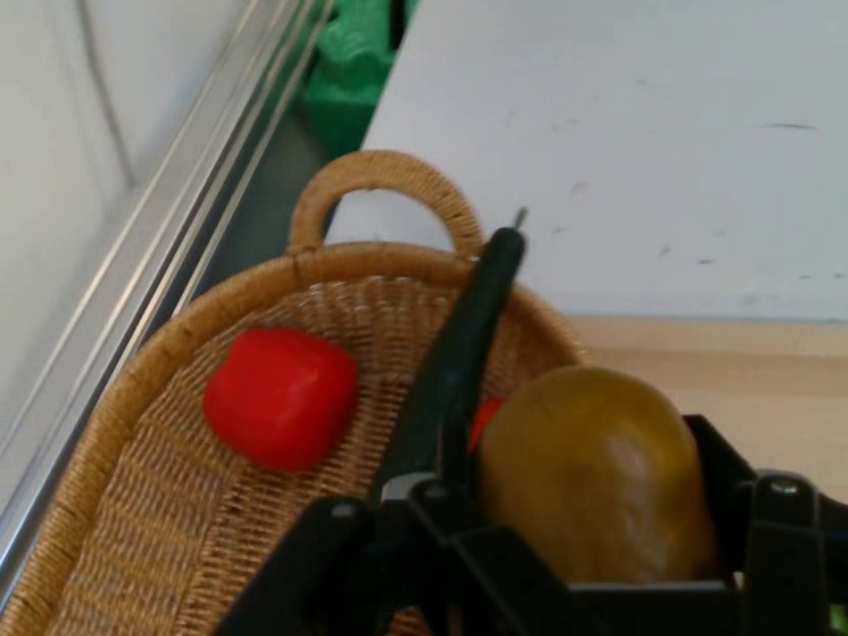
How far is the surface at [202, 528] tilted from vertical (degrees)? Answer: ~64 degrees
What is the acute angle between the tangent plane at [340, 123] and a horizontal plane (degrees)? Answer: ~89 degrees
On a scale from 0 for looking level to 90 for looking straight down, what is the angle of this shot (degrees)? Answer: ~54 degrees
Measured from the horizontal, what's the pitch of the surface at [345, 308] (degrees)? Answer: ~70 degrees
